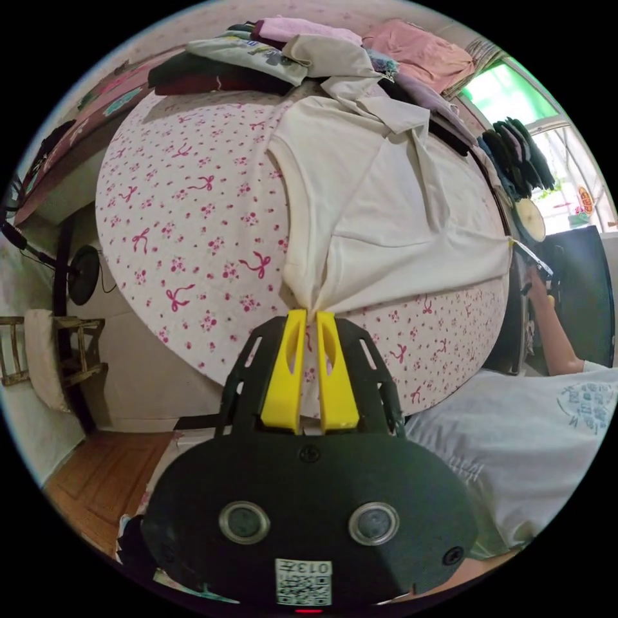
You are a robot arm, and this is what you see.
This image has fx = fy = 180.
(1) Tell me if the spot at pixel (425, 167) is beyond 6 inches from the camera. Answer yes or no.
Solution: yes
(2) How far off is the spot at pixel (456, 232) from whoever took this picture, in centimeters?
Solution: It's roughly 28 centimeters from the lens.
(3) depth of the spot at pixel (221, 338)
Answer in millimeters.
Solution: Estimated at 164 millimeters.
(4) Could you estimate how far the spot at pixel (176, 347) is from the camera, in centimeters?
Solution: It's roughly 15 centimeters from the lens.
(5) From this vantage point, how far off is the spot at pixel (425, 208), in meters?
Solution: Its depth is about 0.26 meters.
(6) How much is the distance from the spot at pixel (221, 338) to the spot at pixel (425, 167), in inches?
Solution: The distance is about 18 inches.
